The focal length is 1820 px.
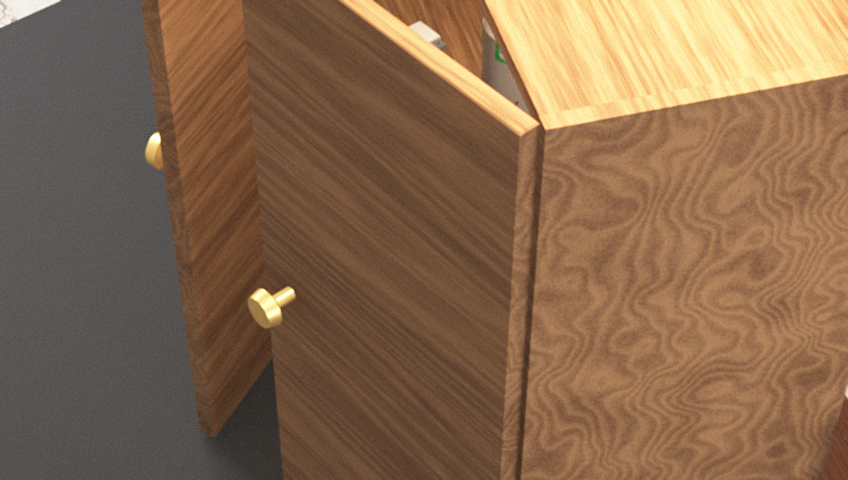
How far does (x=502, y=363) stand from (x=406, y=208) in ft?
0.347

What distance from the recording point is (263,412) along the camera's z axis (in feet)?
5.070

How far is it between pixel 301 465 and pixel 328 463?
0.167 ft

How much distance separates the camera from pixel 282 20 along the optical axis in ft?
3.474

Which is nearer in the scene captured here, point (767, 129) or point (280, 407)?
point (767, 129)

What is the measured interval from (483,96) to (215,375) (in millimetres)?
603

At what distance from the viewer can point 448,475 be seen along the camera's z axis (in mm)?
1188

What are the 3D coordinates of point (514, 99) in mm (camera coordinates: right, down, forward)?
(64, -99, 1283)

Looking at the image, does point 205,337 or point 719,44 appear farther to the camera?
point 205,337

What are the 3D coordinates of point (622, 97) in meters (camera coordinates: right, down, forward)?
(0.103, -0.074, 0.941)

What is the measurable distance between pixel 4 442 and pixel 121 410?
10.0 centimetres

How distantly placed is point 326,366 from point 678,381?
0.878ft

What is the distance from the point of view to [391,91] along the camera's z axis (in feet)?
3.283

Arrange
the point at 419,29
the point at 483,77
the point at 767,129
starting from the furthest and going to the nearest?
the point at 419,29
the point at 483,77
the point at 767,129

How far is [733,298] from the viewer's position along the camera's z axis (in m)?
1.064

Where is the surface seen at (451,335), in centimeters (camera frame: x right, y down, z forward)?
(1.6, 5.7, 108.7)

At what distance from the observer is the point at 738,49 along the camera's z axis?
0.967 meters

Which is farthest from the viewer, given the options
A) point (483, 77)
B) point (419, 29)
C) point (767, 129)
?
point (419, 29)

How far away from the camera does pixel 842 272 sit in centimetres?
107.5

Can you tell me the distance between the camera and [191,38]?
4.090ft

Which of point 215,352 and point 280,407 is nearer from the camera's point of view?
point 280,407

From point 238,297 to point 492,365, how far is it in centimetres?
44.8

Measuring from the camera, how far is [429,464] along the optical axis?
47.35 inches
